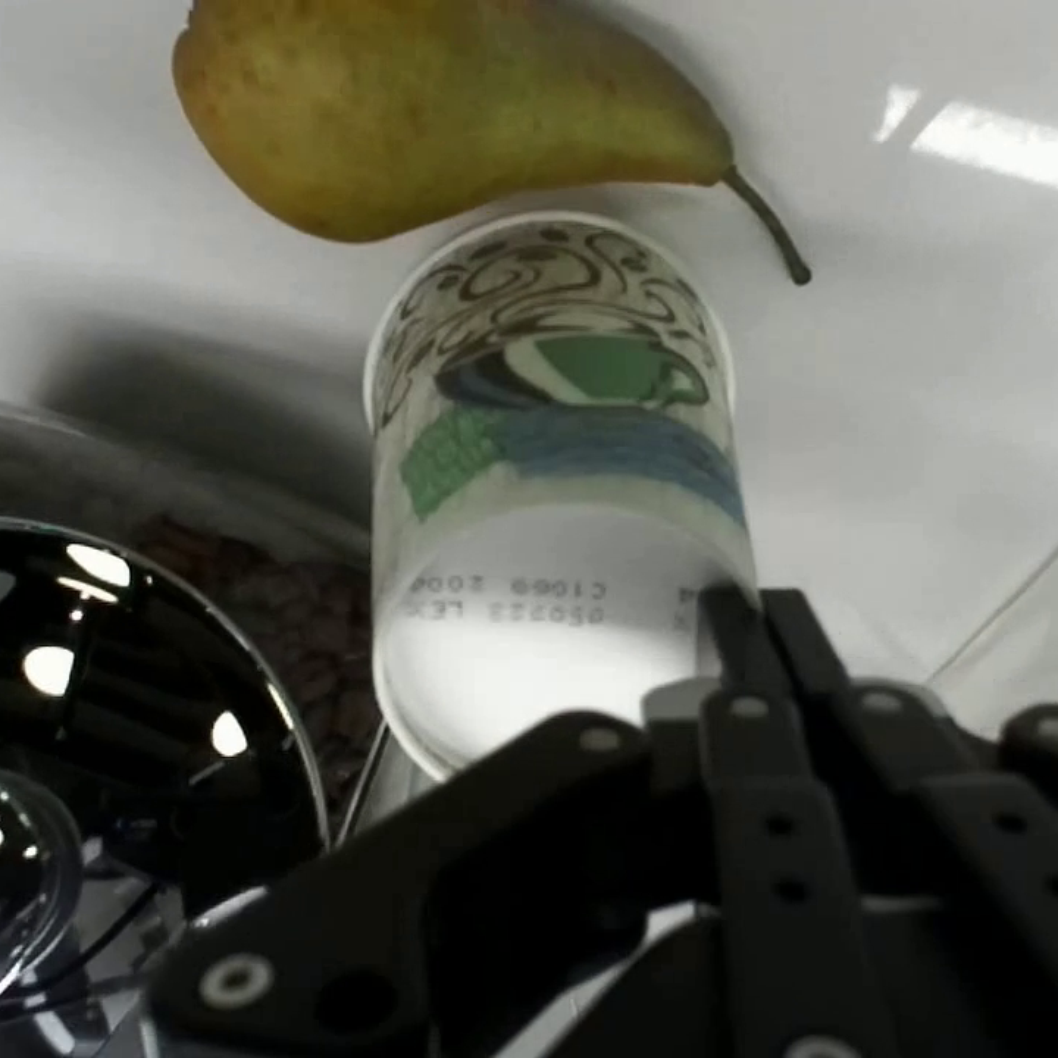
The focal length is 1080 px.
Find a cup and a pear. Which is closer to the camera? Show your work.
Cup: at (547, 387), depth ≈ 18.0 cm
Pear: at (384, 112), depth ≈ 20.8 cm
Comparison: 18.0 < 20.8
Closer: cup
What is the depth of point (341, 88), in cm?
20.4
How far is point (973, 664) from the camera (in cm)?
34.6
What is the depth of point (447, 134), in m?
0.216
